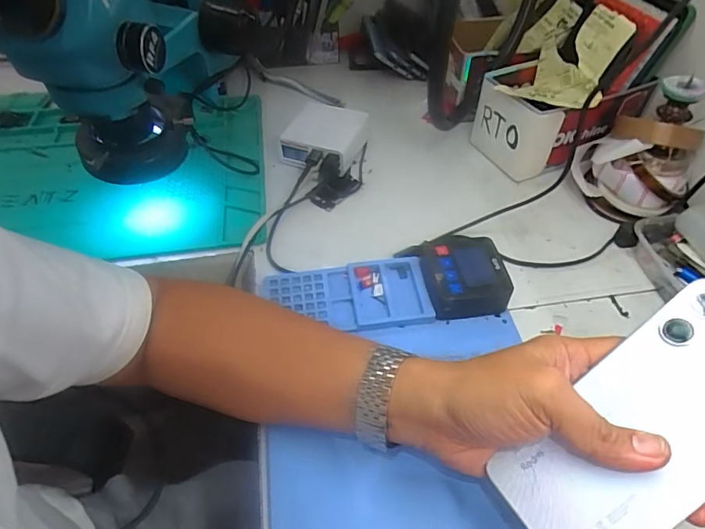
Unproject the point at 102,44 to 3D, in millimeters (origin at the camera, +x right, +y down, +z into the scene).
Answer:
(-175, -154, 321)

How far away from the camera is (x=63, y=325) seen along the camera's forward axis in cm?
29.0

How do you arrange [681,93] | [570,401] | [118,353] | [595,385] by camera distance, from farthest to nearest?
[681,93]
[118,353]
[595,385]
[570,401]

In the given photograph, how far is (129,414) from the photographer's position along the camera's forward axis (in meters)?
0.474

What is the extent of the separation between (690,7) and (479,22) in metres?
0.254

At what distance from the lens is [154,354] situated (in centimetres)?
35.7

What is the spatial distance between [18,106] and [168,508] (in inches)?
24.22

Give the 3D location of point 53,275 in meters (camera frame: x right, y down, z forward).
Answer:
(-0.189, 0.007, 0.289)

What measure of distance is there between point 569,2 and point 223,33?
0.429 metres

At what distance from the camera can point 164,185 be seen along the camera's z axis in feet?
1.784

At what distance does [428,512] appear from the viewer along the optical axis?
31.1 cm

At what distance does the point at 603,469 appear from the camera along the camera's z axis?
0.241m

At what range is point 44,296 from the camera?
280 mm

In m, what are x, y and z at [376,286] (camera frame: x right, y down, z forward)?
(0.023, 0.020, 0.430)

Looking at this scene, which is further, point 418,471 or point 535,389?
point 418,471

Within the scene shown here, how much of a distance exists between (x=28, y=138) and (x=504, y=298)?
653 millimetres

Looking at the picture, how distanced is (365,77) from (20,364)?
63.3cm

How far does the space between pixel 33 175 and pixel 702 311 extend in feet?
2.277

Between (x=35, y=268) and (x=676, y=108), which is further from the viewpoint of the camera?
(x=676, y=108)

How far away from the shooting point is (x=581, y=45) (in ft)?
1.636

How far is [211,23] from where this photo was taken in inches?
18.32

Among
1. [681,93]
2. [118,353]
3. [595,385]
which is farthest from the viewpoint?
[681,93]

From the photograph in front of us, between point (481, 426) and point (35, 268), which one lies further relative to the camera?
point (35, 268)
